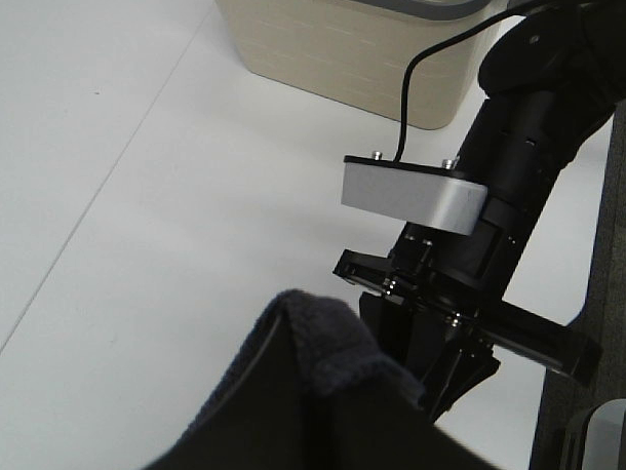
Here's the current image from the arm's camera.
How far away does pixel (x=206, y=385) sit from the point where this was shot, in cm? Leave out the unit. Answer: 55.0
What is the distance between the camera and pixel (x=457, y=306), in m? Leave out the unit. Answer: 0.303
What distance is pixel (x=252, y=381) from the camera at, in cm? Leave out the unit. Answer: 8.6
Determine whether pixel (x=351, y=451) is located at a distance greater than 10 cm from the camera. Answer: No
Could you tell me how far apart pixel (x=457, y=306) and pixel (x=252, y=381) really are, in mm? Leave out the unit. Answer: 238
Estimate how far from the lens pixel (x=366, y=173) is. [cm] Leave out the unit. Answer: 33.1
